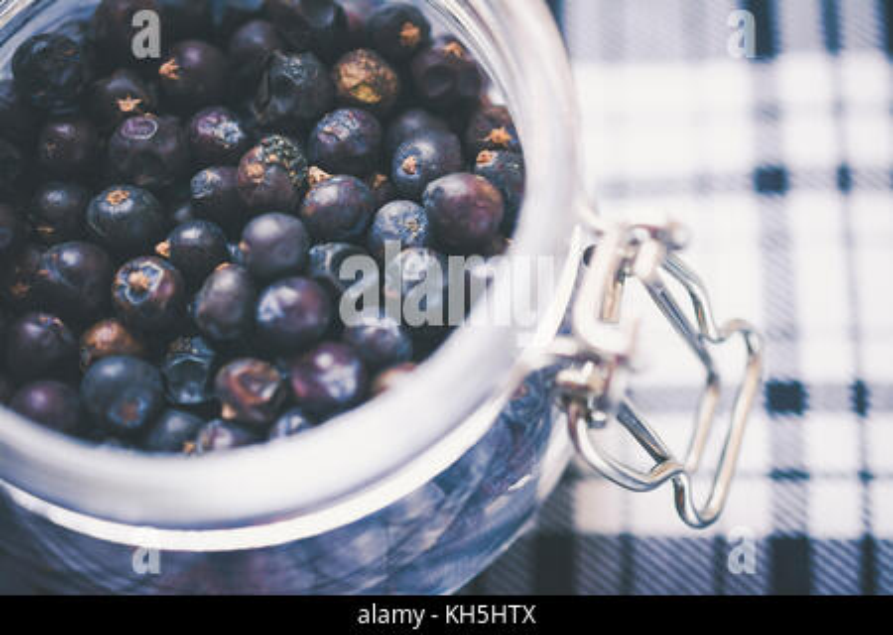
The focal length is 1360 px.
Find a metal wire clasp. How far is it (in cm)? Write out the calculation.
Location: (614, 360)
Endpoints: (614, 225), (693, 526)
Span in pixels = √((693 − 614)² + (526 − 225)²) = 311 px
True span ≈ 3.0 cm
Depth = focal length × true span / span in pixels = 1360 × 3.0 / 311 = 13.1 cm
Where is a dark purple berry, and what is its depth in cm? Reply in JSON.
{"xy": [122, 395], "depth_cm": 13.1}
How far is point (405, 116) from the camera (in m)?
0.148
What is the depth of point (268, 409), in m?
0.129
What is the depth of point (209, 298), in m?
0.132
